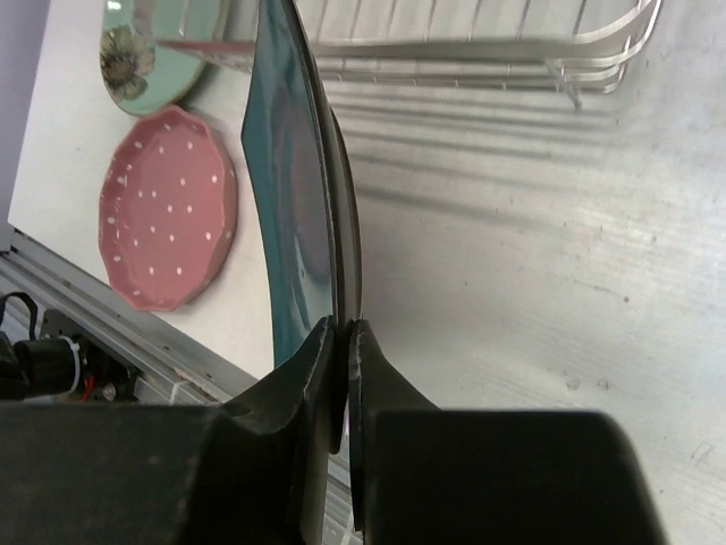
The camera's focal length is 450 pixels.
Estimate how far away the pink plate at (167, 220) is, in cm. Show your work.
Actual size ≈ 19.2 cm
Opposite edges: (167, 107), (167, 310)
Size in pixels = 310 − 107 = 203 px
Distance = focal length × actual size ÷ size in pixels = 450 × 19.2 ÷ 203 = 42.6 cm
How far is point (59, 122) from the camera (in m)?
0.58
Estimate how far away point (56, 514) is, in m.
0.03
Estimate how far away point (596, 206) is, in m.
0.25
